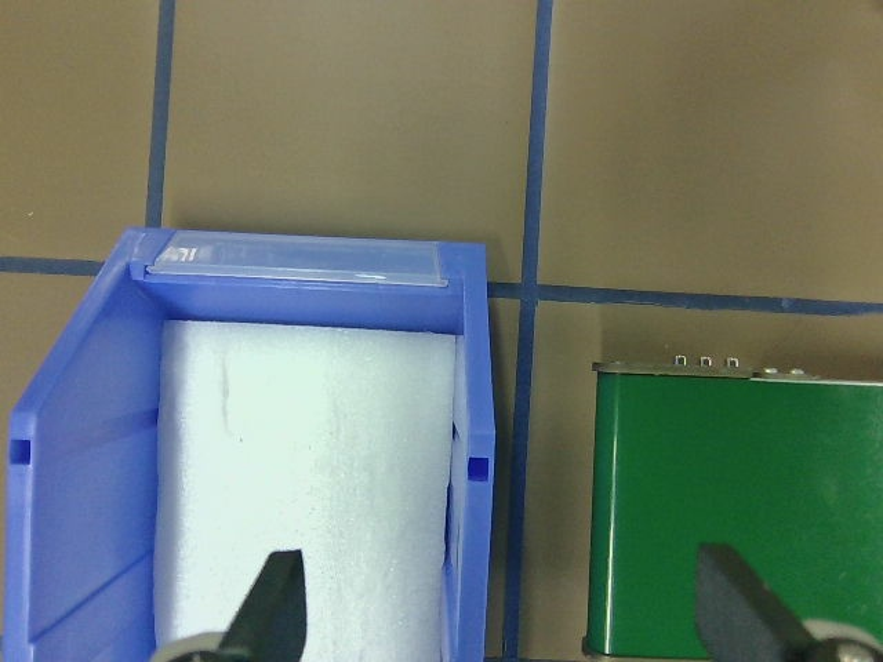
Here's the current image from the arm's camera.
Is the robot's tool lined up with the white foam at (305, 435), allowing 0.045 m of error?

No.

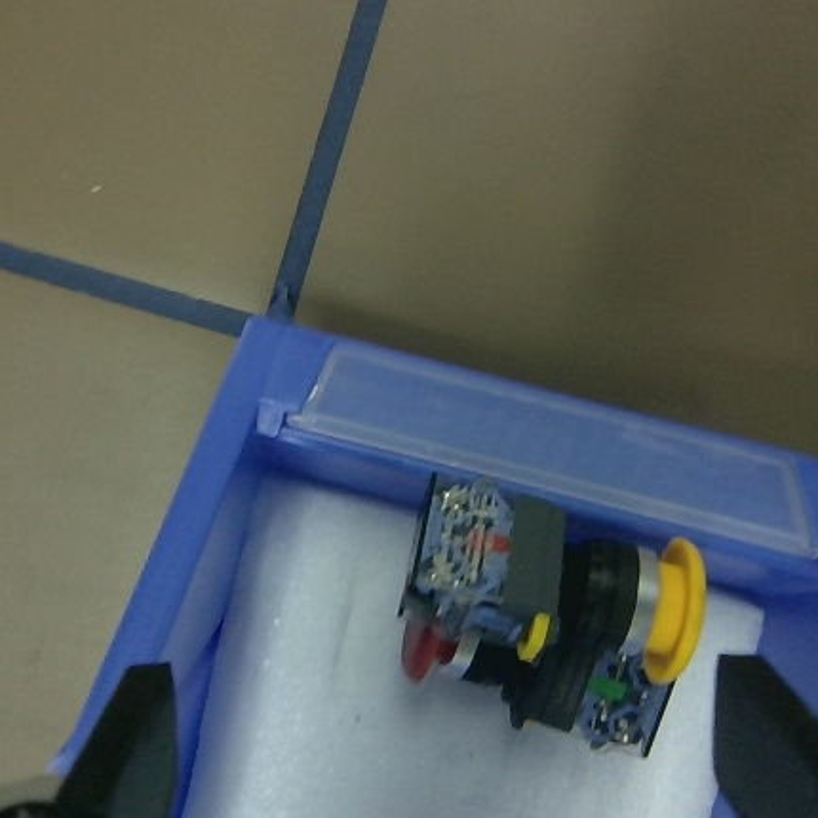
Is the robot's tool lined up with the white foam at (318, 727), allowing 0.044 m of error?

No.

